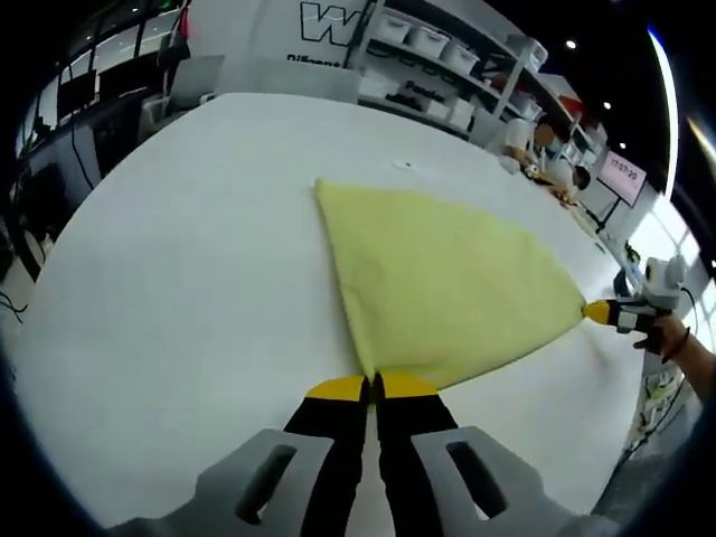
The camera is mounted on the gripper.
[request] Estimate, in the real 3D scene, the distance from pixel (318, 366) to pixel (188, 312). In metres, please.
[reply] roughly 0.088m
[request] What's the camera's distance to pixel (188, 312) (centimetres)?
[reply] Roughly 11.6cm from the viewpoint.
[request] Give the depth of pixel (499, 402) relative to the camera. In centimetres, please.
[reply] I'd say 13.2cm.
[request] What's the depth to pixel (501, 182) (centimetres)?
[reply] Roughly 57.9cm from the viewpoint.
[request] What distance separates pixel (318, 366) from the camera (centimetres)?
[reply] I'd say 12.3cm.
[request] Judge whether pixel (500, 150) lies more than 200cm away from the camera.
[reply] nope
